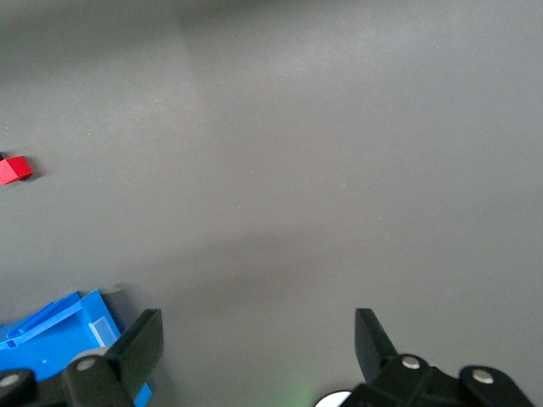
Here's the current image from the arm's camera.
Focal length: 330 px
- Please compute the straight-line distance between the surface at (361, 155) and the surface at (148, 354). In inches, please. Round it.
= 19
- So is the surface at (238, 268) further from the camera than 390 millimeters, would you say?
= yes
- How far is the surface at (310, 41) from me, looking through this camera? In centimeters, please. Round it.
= 52
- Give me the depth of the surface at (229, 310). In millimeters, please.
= 648
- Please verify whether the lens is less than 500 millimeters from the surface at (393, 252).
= no
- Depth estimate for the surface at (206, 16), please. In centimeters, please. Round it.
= 52
